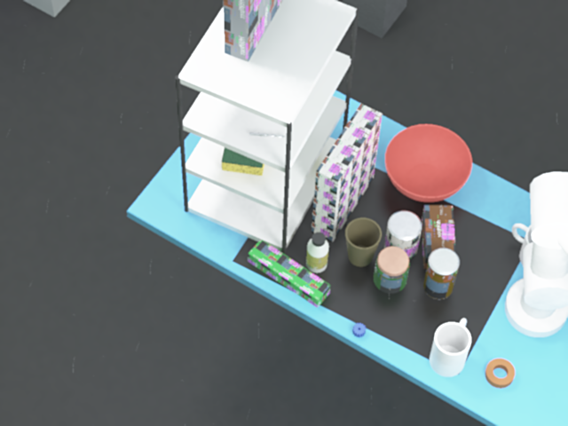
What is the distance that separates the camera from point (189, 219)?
3.449 metres

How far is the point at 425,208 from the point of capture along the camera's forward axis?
3.396 metres

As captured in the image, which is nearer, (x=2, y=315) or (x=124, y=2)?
(x=2, y=315)

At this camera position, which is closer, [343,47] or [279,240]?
[279,240]

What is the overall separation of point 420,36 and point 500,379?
1.765m

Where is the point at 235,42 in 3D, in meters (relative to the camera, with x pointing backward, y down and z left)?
(-3.001, -0.337, 0.095)

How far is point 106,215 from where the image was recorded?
4402mm

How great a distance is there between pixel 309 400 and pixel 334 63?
1202 mm

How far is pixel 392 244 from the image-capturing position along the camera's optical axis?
334.7 cm

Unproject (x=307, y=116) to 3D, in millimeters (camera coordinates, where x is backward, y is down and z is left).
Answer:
(-3177, -201, -49)

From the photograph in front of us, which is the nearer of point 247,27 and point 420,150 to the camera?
point 247,27

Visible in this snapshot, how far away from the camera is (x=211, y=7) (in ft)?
15.743

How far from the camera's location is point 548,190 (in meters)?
2.955

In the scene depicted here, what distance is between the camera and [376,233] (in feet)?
10.994

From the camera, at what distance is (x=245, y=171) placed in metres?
3.289

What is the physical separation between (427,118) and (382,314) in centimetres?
138.0

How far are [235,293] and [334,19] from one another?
1.356m
